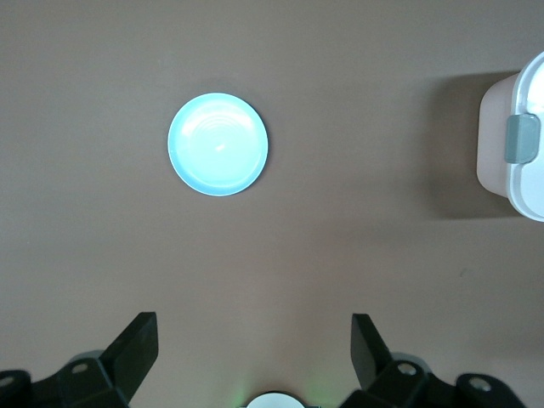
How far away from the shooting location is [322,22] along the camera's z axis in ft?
1.846

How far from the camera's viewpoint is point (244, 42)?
1.891ft

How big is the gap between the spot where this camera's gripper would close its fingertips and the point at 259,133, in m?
0.475

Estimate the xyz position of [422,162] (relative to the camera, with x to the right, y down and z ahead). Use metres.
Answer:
(0.269, -0.082, 0.600)

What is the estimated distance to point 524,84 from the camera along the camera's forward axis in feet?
1.405

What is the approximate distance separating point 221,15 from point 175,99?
0.546ft

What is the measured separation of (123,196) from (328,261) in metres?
0.422

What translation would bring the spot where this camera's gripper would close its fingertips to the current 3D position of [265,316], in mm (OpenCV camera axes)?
(-8, 163, 515)

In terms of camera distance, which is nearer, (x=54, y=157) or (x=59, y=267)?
(x=54, y=157)

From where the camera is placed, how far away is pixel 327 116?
59.3 centimetres

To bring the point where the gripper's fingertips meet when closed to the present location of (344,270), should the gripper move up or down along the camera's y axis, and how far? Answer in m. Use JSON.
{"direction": "down", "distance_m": 0.062}

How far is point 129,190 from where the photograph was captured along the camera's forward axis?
0.642m

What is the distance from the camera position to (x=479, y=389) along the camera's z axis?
0.303 feet

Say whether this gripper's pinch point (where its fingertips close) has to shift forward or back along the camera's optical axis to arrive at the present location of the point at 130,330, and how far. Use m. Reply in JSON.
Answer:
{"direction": "back", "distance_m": 0.032}

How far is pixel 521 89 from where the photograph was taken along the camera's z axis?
0.430m

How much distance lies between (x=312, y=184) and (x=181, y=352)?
0.457 metres

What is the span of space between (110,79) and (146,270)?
37.5 cm

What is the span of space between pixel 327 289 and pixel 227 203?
0.262 meters

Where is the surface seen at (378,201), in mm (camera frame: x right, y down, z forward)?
(195, -11, 619)

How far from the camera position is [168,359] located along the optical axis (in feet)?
2.339

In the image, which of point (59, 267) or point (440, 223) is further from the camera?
point (59, 267)

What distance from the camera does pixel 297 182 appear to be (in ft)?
2.035

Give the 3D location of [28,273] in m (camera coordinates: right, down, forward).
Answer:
(-0.521, 0.139, 0.691)

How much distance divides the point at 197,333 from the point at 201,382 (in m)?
0.119

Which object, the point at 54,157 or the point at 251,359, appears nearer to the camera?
the point at 54,157

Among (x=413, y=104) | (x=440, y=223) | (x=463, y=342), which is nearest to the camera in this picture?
(x=413, y=104)

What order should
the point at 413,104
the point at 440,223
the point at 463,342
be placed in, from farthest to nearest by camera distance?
1. the point at 463,342
2. the point at 440,223
3. the point at 413,104
